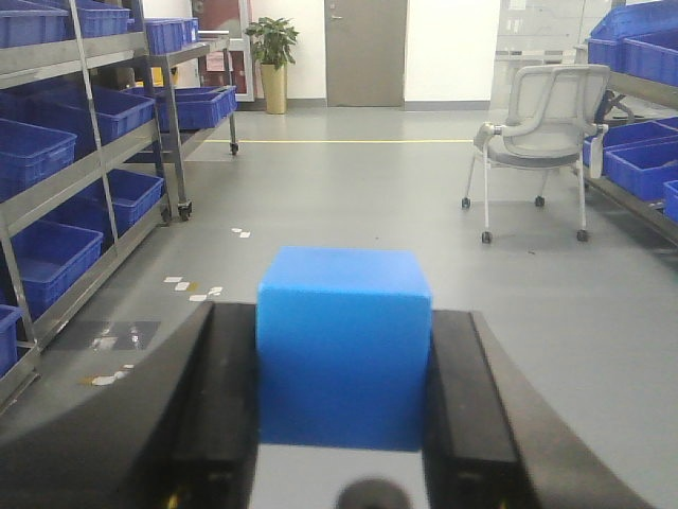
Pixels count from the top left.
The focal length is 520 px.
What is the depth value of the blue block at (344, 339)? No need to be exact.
Roughly 0.1 m.
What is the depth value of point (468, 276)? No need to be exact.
Roughly 2.2 m.
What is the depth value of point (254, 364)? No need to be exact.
Roughly 0.1 m.
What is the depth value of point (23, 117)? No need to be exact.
Roughly 2.1 m.
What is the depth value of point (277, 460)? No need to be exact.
Roughly 1.4 m.
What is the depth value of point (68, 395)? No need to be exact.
Roughly 1.6 m.
